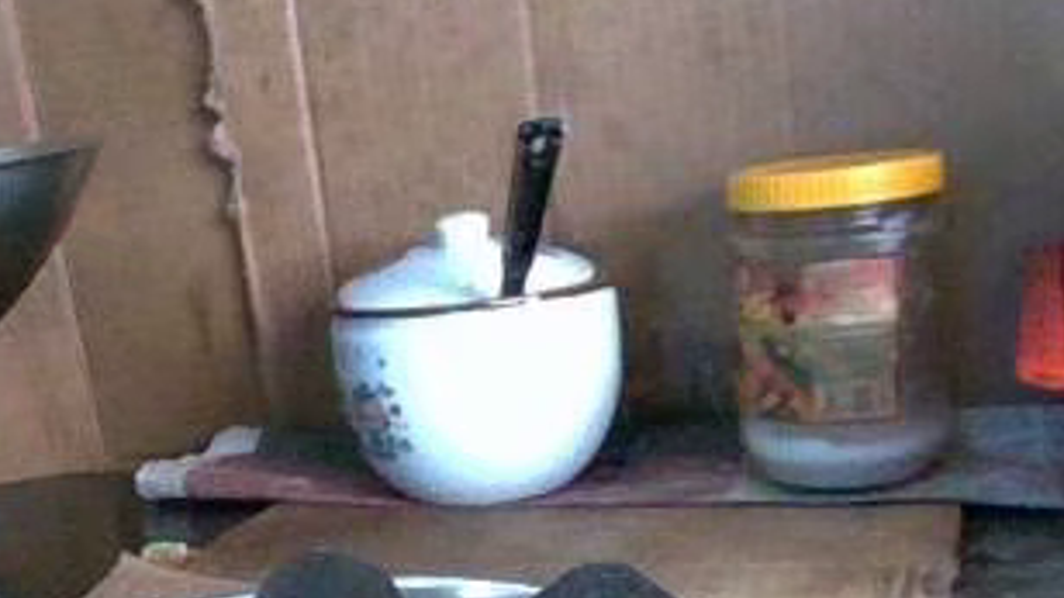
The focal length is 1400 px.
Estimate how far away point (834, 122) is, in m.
0.551
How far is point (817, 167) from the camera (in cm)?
49.5
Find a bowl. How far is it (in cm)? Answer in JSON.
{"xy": [478, 402], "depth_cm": 52.7}
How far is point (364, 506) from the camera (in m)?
0.580
